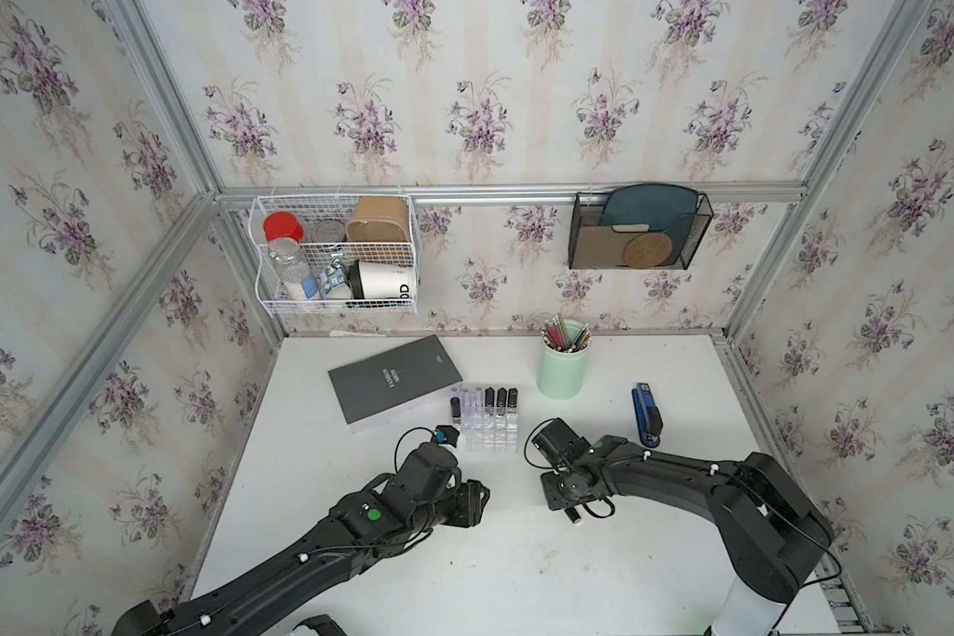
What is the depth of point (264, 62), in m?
0.803
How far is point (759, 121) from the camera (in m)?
0.888
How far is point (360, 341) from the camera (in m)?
1.234
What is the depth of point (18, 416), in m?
0.584
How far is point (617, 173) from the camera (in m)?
0.966
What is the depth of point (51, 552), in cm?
62.5
